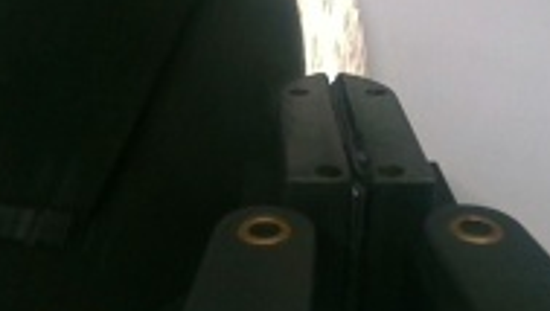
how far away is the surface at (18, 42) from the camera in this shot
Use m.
Estimated at 0.116 m.
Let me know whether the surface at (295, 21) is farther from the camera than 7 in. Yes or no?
No
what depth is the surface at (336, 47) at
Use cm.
I'd estimate 13.8 cm.
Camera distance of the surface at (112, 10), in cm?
Somewhere near 11.8 cm.
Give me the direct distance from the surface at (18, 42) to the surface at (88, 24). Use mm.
Somewhere around 13 mm.
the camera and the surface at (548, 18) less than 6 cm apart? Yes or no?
No
